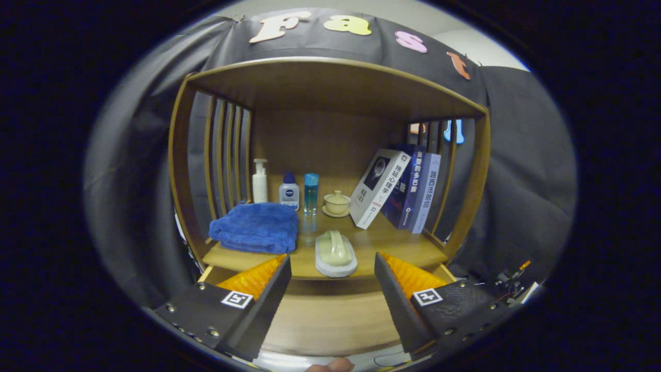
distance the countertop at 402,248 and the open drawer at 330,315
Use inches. Just about 9.3 inches.
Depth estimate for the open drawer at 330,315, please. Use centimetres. 26.3 centimetres from the camera.
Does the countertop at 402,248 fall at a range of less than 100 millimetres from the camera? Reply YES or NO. NO
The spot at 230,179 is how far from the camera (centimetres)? Looks like 37.0 centimetres.
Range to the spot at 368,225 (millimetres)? 433 millimetres or so.
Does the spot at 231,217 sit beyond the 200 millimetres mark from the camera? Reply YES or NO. YES
